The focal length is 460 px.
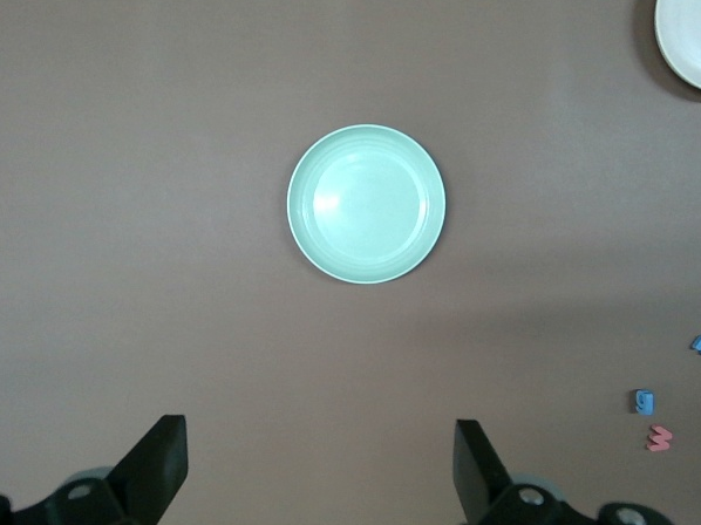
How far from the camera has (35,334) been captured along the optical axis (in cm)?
63.0

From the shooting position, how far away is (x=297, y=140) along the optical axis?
1.955 feet

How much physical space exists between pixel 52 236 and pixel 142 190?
143 mm

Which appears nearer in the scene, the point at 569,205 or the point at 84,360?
the point at 569,205

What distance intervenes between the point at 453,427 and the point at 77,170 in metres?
0.62

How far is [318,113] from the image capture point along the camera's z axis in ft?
1.94

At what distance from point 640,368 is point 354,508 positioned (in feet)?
1.44

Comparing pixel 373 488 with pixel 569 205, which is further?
pixel 373 488

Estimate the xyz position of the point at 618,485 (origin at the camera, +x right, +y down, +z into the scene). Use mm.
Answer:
(371, 310, 619)

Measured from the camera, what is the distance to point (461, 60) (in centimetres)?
58.1

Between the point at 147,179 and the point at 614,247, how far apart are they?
24.65 inches

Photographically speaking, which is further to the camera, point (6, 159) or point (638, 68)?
point (6, 159)

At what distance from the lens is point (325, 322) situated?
24.18 inches

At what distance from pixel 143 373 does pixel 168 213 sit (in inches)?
8.88

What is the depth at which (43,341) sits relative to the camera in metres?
0.63

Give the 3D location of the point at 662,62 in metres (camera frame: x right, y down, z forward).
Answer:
(0.394, -0.252, 0.572)

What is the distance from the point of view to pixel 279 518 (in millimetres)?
640

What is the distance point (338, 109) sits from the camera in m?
0.59

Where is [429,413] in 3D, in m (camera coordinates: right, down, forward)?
(0.108, 0.207, 0.619)

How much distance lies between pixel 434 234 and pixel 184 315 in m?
0.35

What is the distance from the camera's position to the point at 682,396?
60.6 cm
